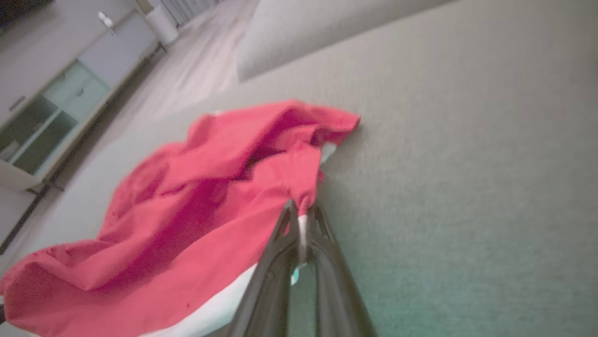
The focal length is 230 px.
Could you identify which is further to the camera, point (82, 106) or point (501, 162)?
point (82, 106)

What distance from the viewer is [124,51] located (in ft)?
7.249

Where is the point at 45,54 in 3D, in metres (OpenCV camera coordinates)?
(-2.151, -1.121, 1.809)

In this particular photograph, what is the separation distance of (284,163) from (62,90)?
2.468m

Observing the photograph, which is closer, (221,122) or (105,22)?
(221,122)

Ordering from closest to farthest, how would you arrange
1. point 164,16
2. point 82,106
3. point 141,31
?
point 82,106, point 141,31, point 164,16

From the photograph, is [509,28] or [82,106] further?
[82,106]

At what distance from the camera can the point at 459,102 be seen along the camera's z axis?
0.187 meters

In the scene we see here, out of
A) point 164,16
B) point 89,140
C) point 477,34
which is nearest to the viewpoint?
point 477,34

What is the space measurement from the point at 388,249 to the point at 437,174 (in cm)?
6.5

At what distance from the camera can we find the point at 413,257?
14.5 cm

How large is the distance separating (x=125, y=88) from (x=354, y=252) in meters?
3.344

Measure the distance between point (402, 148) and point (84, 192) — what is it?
556mm

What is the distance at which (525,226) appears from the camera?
5.09 inches

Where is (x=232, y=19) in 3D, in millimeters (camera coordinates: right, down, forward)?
(-670, -1694, 2285)

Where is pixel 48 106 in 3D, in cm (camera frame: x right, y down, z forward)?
(-186.6, -60.4, 161.6)

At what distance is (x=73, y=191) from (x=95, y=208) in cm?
18.2

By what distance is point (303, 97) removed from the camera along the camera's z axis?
10.90 inches

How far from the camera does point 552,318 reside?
0.109 m

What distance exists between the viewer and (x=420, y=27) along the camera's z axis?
271 mm

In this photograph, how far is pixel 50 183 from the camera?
1570 mm

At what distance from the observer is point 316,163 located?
0.496 feet

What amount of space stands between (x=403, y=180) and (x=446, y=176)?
28mm
